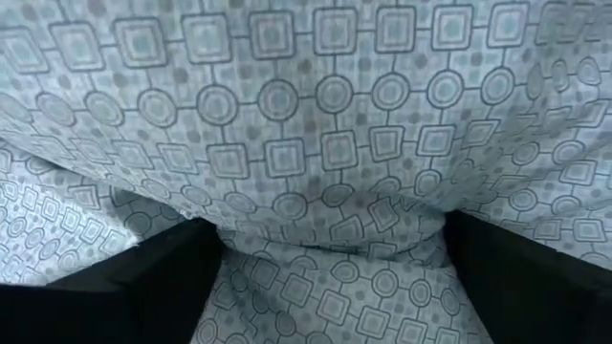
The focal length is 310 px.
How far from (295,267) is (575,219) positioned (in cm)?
8.8

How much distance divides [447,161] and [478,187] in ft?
0.07

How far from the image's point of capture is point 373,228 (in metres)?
0.09

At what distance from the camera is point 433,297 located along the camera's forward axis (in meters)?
0.10

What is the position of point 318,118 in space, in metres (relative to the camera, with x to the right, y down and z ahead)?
(0.002, -0.012, 0.065)

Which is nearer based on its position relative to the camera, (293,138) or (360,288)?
(293,138)

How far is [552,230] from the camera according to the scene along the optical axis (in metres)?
0.10

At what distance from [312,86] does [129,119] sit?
3.8 cm

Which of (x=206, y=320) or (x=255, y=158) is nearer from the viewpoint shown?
(x=255, y=158)

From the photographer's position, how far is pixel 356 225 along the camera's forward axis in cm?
8.4

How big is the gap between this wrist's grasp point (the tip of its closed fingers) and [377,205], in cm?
3.1

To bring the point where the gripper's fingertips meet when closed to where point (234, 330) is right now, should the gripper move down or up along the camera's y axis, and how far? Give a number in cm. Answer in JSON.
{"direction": "down", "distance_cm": 3.0}

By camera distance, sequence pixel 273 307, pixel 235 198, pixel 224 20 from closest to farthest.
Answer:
pixel 224 20, pixel 235 198, pixel 273 307

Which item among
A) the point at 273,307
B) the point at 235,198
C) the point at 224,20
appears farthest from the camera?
the point at 273,307

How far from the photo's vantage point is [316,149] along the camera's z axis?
69 millimetres

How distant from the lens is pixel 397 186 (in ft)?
0.26

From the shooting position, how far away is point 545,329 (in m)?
0.07

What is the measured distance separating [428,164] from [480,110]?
1.6 cm

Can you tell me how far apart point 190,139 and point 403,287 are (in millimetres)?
74

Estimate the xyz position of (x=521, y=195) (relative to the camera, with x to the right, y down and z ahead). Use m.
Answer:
(0.066, 0.006, 0.095)

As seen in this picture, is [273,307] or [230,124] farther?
[273,307]

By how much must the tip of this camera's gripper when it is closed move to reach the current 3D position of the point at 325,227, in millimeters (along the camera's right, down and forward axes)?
(-5, -5, -27)

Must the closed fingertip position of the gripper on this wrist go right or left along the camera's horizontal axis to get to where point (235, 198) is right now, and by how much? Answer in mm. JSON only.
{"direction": "left", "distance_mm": 27}

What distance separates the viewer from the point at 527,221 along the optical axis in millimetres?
96

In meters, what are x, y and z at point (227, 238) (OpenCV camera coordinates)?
(-0.025, 0.020, 0.095)

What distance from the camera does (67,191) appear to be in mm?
94
